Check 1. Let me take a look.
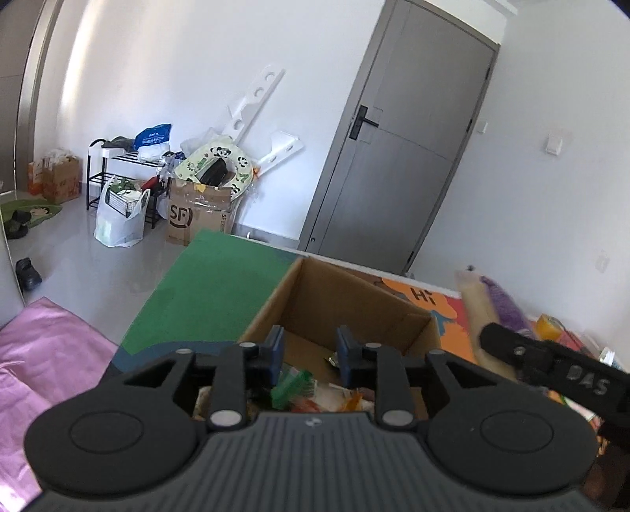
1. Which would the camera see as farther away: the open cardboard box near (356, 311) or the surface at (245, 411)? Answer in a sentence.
Between the surface at (245, 411) and the open cardboard box near (356, 311), the one that lies farther from the camera is the open cardboard box near (356, 311).
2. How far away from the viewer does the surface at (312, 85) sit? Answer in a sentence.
The scene depth at the surface at (312, 85) is 1.52 m.
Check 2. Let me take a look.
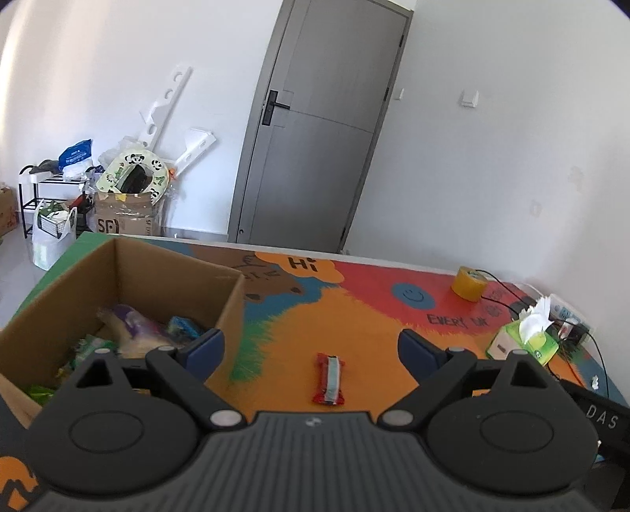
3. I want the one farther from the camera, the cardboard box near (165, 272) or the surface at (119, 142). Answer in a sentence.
Of the cardboard box near (165, 272) and the surface at (119, 142), the more remote from the camera is the surface at (119, 142).
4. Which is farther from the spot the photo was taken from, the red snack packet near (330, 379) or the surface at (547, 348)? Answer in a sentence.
For the red snack packet near (330, 379) versus the surface at (547, 348), the deeper object is the surface at (547, 348).
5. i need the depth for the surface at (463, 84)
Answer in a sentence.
The estimated depth of the surface at (463, 84) from the camera is 1.06 m.
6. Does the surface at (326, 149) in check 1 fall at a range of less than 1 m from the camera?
No
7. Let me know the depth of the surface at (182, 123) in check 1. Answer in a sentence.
The distance from the camera to the surface at (182, 123) in check 1 is 1.59 m.
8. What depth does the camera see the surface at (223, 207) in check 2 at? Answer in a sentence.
Relative to the camera, the surface at (223, 207) in check 2 sits at a depth of 1.84 m.
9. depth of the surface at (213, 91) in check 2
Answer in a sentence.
Seen from the camera, the surface at (213, 91) in check 2 lies at a depth of 1.46 m.
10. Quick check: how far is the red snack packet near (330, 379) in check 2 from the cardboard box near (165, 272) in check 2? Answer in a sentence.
Between the red snack packet near (330, 379) in check 2 and the cardboard box near (165, 272) in check 2, the distance is 0.20 m.
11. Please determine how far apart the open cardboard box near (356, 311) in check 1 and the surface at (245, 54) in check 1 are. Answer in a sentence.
The open cardboard box near (356, 311) in check 1 and the surface at (245, 54) in check 1 sit about 1.77 m from each other.
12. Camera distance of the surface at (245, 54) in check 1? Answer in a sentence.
Looking through the camera, the surface at (245, 54) in check 1 is about 1.41 m away.
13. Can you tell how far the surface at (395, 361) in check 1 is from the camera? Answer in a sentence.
The range from the camera to the surface at (395, 361) in check 1 is 0.09 m.
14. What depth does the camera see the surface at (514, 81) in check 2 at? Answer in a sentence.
The camera sees the surface at (514, 81) in check 2 at a depth of 0.78 m.
